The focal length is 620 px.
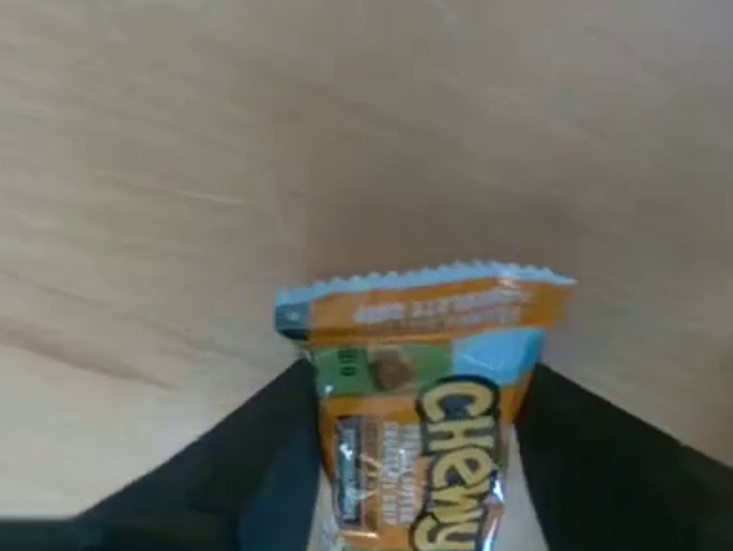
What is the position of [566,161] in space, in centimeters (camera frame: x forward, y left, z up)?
(8.6, -2.8, 1.6)

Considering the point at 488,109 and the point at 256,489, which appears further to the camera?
the point at 488,109

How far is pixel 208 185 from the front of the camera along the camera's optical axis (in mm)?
89

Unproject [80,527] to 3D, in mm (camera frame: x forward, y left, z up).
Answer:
(35, 16, -14)

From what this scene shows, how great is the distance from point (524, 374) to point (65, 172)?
0.235 feet

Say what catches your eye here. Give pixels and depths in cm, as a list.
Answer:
- green-and-orange Chewy bar (417,435): 8.9 cm

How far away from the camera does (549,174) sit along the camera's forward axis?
0.087 metres

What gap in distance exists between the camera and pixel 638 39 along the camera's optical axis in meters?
0.077

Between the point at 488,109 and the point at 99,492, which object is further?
the point at 99,492

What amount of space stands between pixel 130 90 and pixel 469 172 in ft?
0.155

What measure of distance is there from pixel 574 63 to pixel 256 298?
57mm

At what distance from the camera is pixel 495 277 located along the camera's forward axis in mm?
82

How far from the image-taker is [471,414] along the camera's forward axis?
8.8cm

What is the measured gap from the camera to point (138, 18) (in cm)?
7.7

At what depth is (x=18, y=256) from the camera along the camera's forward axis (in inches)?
3.76

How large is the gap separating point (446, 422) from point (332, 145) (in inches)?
1.66

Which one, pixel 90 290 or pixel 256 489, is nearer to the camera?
pixel 256 489

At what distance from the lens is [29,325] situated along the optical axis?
0.335 ft
